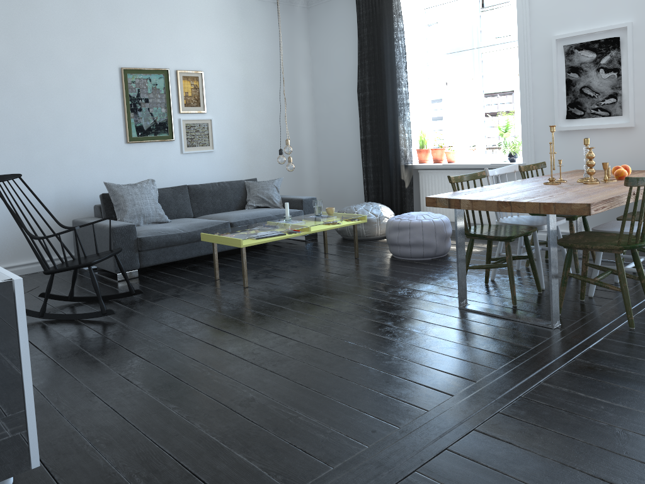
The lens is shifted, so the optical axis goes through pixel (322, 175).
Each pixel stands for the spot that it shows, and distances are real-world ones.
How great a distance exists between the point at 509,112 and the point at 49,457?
17.8 feet

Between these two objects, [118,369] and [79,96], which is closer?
[118,369]

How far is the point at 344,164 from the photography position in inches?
294

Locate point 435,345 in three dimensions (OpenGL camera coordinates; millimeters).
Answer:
(596, -891, -2923)

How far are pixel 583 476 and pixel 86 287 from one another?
4.07m

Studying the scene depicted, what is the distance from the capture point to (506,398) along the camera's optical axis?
2.29 meters

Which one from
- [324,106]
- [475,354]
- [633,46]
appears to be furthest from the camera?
[324,106]

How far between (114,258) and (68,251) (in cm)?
65

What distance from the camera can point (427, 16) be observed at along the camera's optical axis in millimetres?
6868

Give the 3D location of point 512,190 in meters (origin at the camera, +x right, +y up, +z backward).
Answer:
(1.25, -0.09, -3.65)

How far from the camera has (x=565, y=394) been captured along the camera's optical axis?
2.29 m

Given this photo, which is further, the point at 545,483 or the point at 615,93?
the point at 615,93

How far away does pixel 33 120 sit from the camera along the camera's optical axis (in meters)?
5.39

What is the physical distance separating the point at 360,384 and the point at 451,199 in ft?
4.32

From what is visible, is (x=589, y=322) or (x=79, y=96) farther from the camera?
(x=79, y=96)

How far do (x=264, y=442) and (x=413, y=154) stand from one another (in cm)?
516

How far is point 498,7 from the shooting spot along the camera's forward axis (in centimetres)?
616

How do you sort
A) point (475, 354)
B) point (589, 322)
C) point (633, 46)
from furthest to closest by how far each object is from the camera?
point (633, 46) > point (589, 322) > point (475, 354)

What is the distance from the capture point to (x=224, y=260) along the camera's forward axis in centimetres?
544

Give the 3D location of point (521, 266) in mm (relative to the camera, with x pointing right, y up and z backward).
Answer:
(1617, -733, -4498)

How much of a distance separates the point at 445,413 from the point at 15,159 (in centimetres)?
474

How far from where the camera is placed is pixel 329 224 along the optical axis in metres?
4.97

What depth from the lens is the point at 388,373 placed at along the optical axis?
2.61 metres
